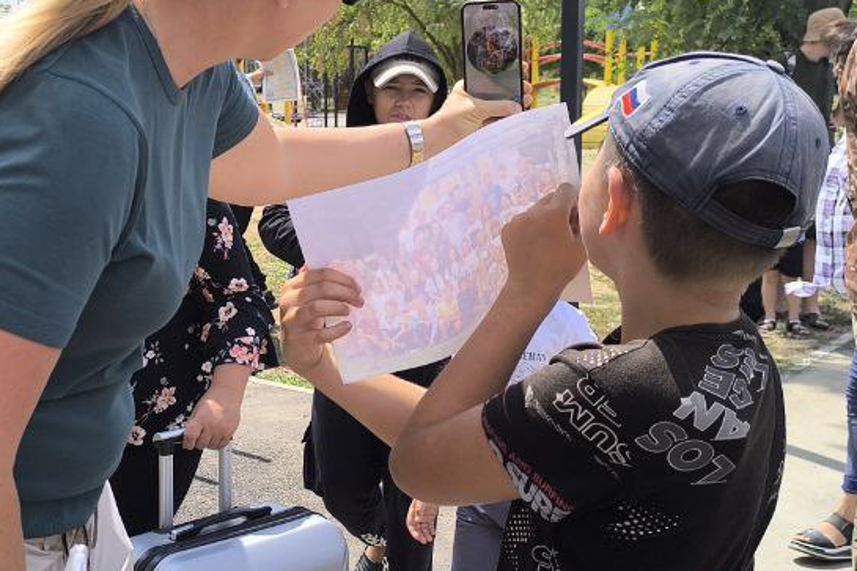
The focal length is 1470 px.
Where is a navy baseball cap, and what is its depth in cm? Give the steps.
Location: (720, 139)
Edge pixels: (617, 95), (821, 181)
Span in the image = √((821 - 617)² + (181 - 95)²) = 221 px
True span ≈ 24.0 cm
Distance from the camera = focal length × true span / span in the image = 1470 × 24.0 / 221 = 159.6 cm
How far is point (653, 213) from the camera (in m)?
1.617
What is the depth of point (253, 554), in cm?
230.2
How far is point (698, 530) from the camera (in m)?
1.561
